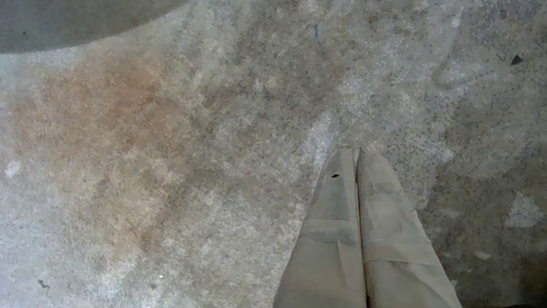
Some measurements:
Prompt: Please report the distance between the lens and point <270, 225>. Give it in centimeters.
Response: 53.1 cm.

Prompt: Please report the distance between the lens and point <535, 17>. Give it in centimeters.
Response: 45.3 cm.

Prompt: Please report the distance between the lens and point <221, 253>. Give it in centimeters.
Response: 54.7 cm.

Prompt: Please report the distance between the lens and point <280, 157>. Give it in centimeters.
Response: 52.1 cm.

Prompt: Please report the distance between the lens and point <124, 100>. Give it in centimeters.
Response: 54.6 cm.

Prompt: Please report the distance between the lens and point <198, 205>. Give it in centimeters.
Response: 54.5 cm.

